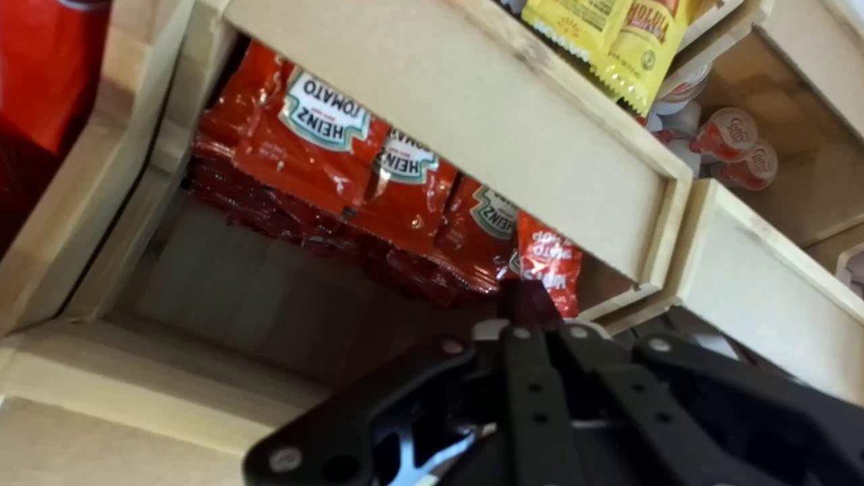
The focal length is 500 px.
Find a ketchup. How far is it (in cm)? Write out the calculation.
Position in the image: (406, 216)
Endpoints: (378, 180), (444, 211)
Apparent span = sqrt((444 - 378)**2 + (211 - 180)**2) = 73 px
Actual span ~ 2.3 cm
Depth = focal length * actual span / apparent span = 500 * 2.3 / 73 = 15.8 cm
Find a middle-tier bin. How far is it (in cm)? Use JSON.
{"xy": [499, 121], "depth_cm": 14.0}
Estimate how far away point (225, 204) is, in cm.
21.6
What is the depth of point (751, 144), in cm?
31.5
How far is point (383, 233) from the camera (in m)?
0.160
